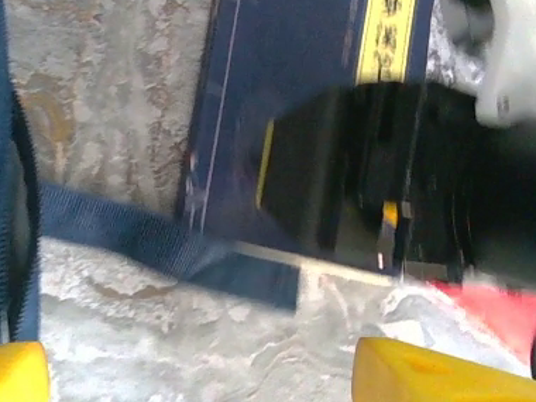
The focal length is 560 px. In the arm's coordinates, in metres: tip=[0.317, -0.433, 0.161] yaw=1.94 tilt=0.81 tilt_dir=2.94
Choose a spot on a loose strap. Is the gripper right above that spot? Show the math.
Loose strap: at (141, 236)
Spot straight below the gripper: (20, 319)
Gap right in the picture ~ 0.048 m
Gap up in the picture ~ 0.033 m
Picture right, in the arm's axes = (cos(yaw), sin(yaw)) = (cos(1.94), sin(1.94)) = (-0.361, 0.933)
Picture up, in the arm's axes = (-sin(yaw), cos(yaw)) = (-0.933, -0.361)
Move = gap right * picture right + gap up * picture up = 0.048 * (-0.361, 0.933) + 0.033 * (-0.933, -0.361) = (-0.048, 0.033) m
Goal = tip + move = (0.317, -0.433) + (-0.048, 0.033) = (0.269, -0.400) m
Length of the move = sqrt((-0.048)**2 + 0.033**2) = 0.058 m
Lined up (within 0.02 m)? 0.058 >= 0.02, so no
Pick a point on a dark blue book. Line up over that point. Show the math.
Dark blue book: at (311, 64)
Spot straight below the gripper: (20, 319)
Gap right in the picture ~ 0.141 m
Gap up in the picture ~ 0.126 m
Picture right, in the arm's axes = (cos(yaw), sin(yaw)) = (cos(1.94), sin(1.94)) = (-0.361, 0.933)
Picture up, in the arm's axes = (-sin(yaw), cos(yaw)) = (-0.933, -0.361)
Move = gap right * picture right + gap up * picture up = 0.141 * (-0.361, 0.933) + 0.126 * (-0.933, -0.361) = (-0.168, 0.086) m
Goal = tip + move = (0.317, -0.433) + (-0.168, 0.086) = (0.149, -0.347) m
Length of the move = sqrt((-0.168)**2 + 0.086**2) = 0.189 m
Lined up already (within 0.02 m)? 0.189 >= 0.02, so no
